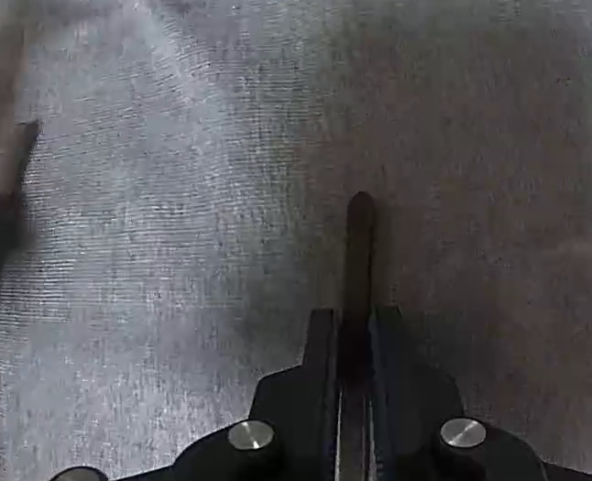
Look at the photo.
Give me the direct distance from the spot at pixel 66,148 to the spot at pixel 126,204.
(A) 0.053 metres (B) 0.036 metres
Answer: B
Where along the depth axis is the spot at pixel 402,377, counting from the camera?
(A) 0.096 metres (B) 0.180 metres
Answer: A
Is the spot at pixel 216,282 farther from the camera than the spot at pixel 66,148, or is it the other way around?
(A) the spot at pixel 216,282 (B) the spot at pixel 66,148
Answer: B
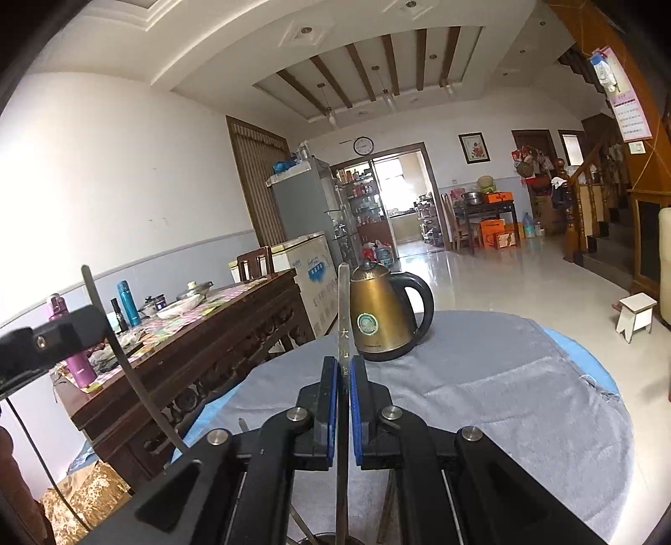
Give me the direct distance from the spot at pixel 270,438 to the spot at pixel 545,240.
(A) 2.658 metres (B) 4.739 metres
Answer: B
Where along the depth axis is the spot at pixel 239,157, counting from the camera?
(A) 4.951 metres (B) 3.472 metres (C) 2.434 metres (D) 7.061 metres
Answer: C
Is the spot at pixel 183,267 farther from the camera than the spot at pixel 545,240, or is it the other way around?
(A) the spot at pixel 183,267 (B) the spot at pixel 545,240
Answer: B
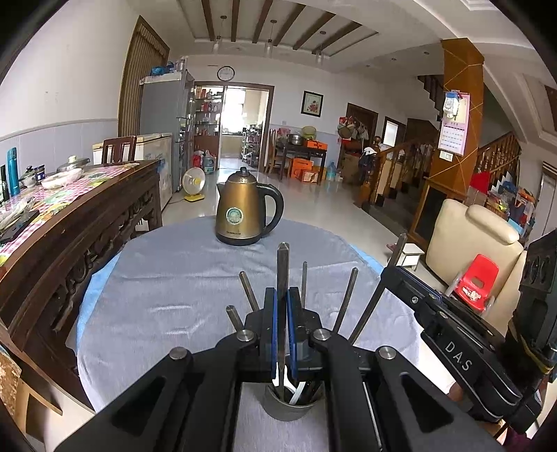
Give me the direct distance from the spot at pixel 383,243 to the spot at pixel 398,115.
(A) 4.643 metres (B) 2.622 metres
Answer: A
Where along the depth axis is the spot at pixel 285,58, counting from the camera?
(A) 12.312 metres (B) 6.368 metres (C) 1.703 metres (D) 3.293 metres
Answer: D
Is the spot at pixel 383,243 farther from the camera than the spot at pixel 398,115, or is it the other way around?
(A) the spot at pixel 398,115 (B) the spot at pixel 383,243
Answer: A
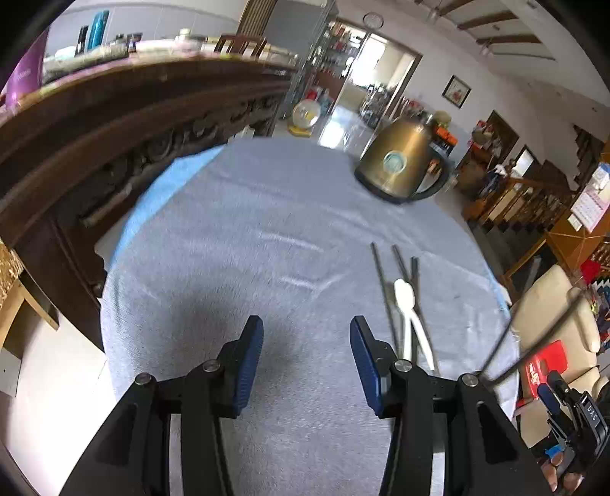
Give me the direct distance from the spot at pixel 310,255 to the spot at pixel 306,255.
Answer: 0.007 metres
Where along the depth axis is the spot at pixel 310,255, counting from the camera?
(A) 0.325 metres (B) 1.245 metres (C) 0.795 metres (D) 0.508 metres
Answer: A
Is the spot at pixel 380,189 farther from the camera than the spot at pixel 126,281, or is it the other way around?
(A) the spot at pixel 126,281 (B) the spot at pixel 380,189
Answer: B
